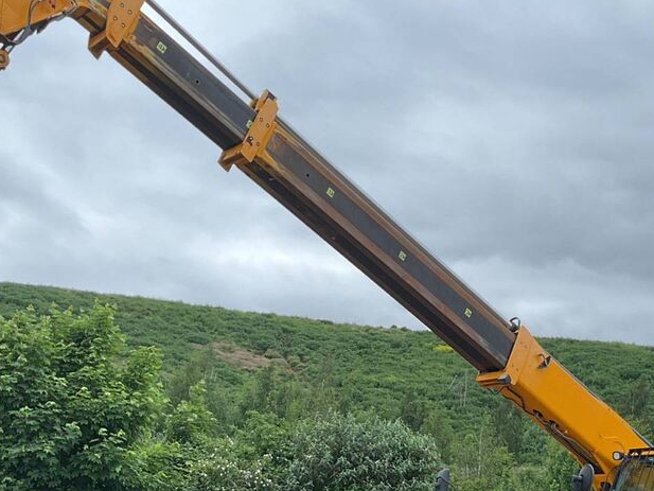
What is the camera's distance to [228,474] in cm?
2021

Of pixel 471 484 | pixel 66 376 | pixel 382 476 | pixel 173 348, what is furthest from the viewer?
pixel 173 348

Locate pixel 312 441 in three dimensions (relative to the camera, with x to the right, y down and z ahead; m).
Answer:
(-0.30, 3.98, 21.75)

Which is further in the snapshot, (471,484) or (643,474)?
(471,484)

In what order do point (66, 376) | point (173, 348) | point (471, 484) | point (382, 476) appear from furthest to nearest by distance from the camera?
point (173, 348), point (471, 484), point (382, 476), point (66, 376)

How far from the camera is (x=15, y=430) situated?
1697cm

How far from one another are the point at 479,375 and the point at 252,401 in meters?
29.1

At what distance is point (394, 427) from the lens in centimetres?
2233

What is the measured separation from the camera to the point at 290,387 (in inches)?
1684

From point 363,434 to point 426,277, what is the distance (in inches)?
446

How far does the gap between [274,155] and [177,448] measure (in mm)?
11428

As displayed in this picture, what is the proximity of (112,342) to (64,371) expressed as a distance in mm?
968

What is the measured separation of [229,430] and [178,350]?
4342 centimetres

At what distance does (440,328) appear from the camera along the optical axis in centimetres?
1119

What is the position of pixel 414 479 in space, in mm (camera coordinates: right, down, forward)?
(1777, 4749, 21535)

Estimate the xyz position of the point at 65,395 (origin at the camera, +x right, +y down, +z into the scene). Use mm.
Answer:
(-4118, 2374, 17270)

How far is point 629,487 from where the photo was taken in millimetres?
10712

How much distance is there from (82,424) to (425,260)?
8.36 m

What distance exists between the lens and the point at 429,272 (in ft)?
36.4

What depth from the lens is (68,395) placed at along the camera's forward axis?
57.0ft

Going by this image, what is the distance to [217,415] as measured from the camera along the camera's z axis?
37.6 m

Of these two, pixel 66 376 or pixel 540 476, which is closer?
pixel 66 376

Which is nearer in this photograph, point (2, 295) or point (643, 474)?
point (643, 474)
